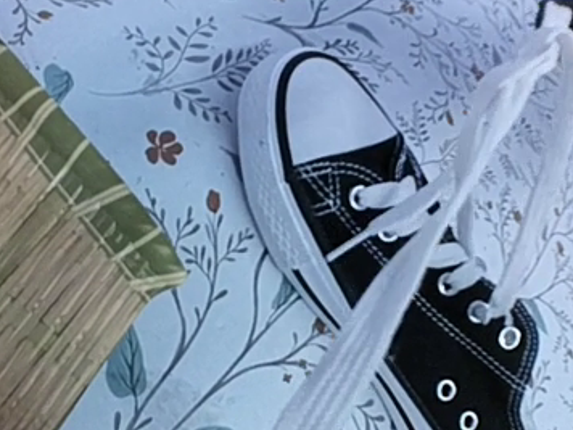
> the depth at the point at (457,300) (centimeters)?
Somewhere near 20.9 cm.
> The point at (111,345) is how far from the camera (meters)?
Looks like 0.144 m.
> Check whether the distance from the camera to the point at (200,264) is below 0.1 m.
No.
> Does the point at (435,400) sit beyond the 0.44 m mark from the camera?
No.
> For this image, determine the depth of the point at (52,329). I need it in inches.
Maybe 5.5 in.
